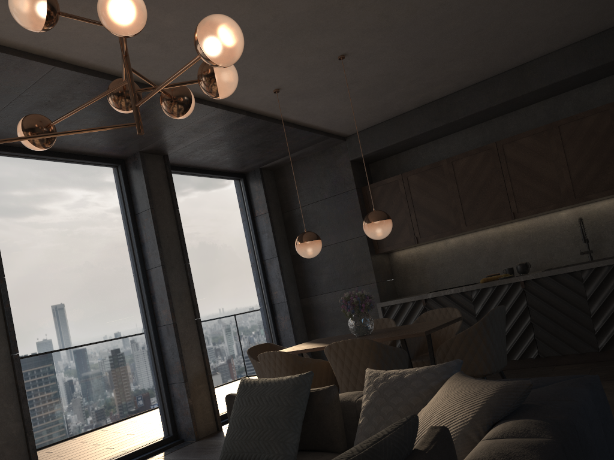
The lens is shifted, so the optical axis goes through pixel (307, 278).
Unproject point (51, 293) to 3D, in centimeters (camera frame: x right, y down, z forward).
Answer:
(-227, 14, 471)

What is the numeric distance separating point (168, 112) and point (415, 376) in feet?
6.29

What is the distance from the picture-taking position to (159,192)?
557 centimetres

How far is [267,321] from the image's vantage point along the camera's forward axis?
6.98 m

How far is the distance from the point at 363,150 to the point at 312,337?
2.53 m

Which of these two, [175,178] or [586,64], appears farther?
[175,178]

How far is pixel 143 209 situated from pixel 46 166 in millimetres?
968

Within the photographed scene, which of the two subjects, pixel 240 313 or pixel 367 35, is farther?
pixel 240 313

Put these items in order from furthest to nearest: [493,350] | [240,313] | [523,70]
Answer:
[240,313] → [523,70] → [493,350]

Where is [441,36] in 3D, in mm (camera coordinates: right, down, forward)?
(1111, -1996, 4369)

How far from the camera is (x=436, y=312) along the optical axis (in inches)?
191

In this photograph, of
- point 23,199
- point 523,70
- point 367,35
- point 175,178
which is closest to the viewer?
point 367,35

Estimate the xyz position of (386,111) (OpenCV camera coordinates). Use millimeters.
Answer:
(890, -1877, 5932)

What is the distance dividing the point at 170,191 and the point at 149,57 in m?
2.08

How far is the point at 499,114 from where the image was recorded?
19.4ft

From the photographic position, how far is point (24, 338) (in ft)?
14.6

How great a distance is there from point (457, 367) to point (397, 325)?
388 centimetres

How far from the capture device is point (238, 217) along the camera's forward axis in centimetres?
693

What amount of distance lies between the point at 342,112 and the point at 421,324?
2.60 m

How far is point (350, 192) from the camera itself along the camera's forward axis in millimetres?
6614

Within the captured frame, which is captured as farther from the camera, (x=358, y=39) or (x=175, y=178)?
(x=175, y=178)

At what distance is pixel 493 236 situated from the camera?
242 inches

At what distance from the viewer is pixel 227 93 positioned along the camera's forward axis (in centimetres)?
249
